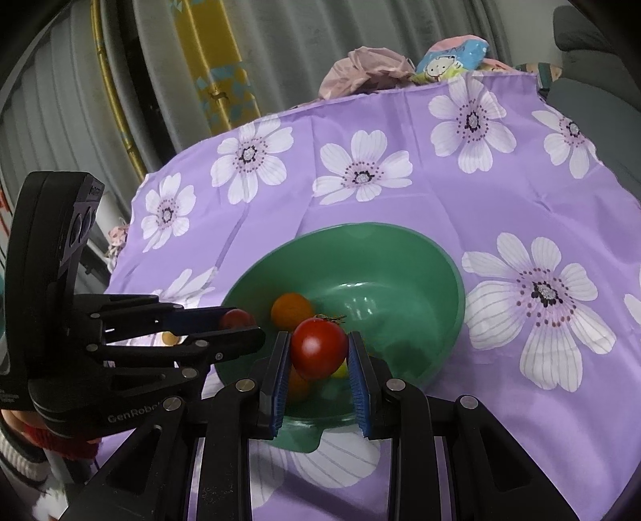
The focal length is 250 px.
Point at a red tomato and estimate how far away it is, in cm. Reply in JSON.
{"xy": [319, 347], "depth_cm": 10.4}
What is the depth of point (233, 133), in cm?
58.6
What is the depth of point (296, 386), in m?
0.183
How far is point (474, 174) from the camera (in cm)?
44.4
